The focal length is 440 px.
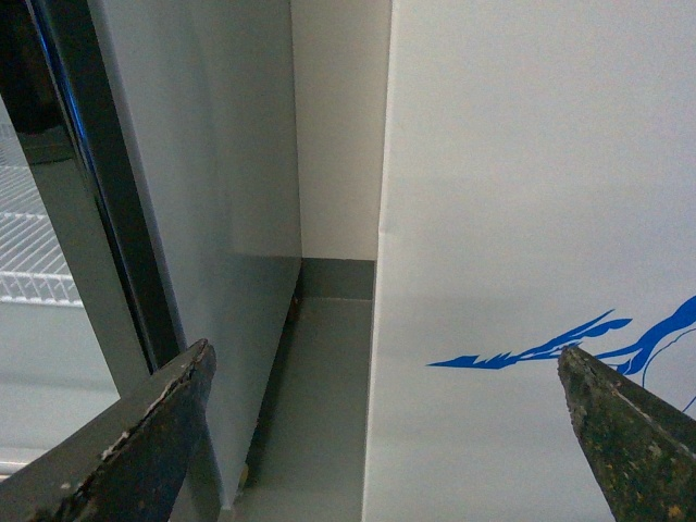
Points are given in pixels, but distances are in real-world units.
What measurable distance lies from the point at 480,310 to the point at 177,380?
210 mm

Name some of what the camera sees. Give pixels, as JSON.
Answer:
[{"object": "tall grey cabinet", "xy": [195, 163]}]

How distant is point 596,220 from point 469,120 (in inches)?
3.50

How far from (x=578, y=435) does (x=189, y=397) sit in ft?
0.268

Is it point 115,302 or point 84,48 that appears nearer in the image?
point 84,48

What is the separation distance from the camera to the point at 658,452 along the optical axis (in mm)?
72

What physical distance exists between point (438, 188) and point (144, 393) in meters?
0.177

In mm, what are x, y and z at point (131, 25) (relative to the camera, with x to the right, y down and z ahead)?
(-125, -139, 248)

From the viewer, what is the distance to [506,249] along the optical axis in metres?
0.237

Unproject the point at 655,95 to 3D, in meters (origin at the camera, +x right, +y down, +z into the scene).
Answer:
(0.137, -0.077, 0.192)

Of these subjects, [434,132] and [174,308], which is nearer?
[434,132]

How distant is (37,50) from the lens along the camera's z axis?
19.8cm

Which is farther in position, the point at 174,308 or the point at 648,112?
the point at 174,308

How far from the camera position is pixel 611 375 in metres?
0.085

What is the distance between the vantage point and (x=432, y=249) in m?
0.240

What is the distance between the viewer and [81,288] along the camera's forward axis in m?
0.272

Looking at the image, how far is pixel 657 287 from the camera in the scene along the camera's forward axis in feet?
0.806

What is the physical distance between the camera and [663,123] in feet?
0.650
